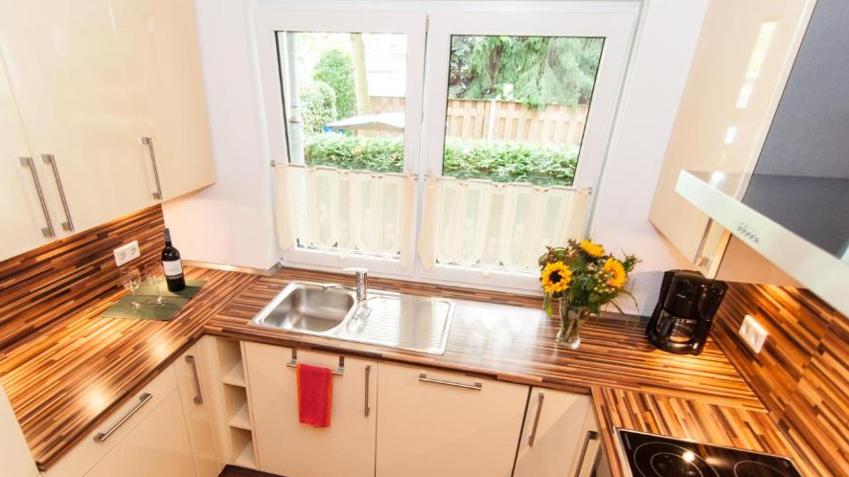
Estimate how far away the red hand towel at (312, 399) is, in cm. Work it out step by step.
Opposite edges: (315, 365), (312, 427)
True size ≈ 25.7 cm
Size in the image = √((315 − 312)² + (427 − 365)²) = 62 px
Focal length ≈ 470 px
Distance = focal length × true size ÷ size in the image = 470 × 25.7 ÷ 62 = 194.8 cm
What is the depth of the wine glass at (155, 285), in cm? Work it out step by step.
Opposite edges: (150, 266), (161, 304)
True size ≈ 19.1 cm
Size in the image = √((161 − 150)² + (304 − 266)²) = 40 px
Distance = focal length × true size ÷ size in the image = 470 × 19.1 ÷ 40 = 224.4 cm
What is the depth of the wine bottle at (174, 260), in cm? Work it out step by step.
Opposite edges: (166, 227), (177, 292)
True size ≈ 30.8 cm
Size in the image = √((177 − 166)² + (292 − 227)²) = 66 px
Distance = focal length × true size ÷ size in the image = 470 × 30.8 ÷ 66 = 219.3 cm
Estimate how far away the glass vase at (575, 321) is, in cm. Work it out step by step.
Opposite edges: (575, 305), (562, 346)
True size ≈ 17.1 cm
Size in the image = √((575 − 562)² + (346 − 305)²) = 43 px
Distance = focal length × true size ÷ size in the image = 470 × 17.1 ÷ 43 = 186.9 cm
